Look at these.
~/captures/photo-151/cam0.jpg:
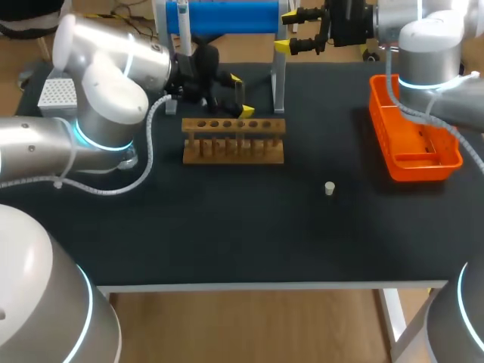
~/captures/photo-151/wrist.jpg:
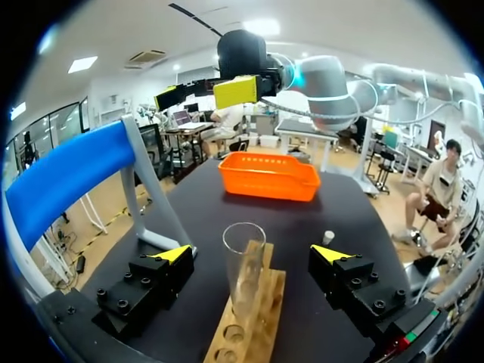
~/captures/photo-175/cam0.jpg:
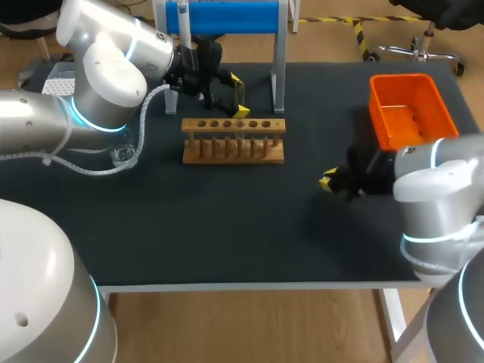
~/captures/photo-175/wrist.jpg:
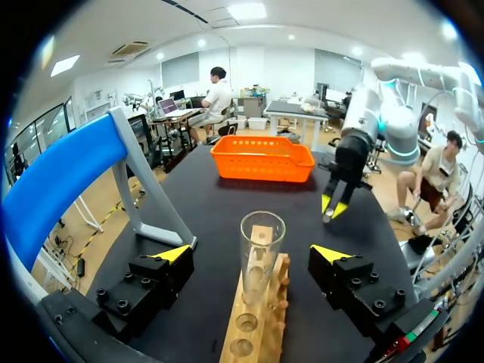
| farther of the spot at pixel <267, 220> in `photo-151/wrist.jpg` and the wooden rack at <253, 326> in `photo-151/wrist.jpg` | the spot at pixel <267, 220> in `photo-151/wrist.jpg` |
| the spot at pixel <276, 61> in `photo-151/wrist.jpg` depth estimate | 21.9 centimetres |
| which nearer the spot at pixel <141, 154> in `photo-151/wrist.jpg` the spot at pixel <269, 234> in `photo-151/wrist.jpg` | the spot at pixel <141, 154> in `photo-151/wrist.jpg` |
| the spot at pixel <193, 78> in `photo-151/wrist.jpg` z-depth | 461.6 centimetres |
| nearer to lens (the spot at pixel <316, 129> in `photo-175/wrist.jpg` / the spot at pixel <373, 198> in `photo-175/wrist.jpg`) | the spot at pixel <373, 198> in `photo-175/wrist.jpg` |
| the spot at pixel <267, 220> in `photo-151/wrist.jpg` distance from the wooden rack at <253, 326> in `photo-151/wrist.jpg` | 27.9 centimetres |
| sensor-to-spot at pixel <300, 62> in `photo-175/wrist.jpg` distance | 361.1 centimetres |
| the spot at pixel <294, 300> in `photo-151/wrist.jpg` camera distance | 20.9 centimetres |
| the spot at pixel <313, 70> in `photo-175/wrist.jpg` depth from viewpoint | 370.0 centimetres |
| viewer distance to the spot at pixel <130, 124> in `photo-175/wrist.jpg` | 92.3 centimetres |
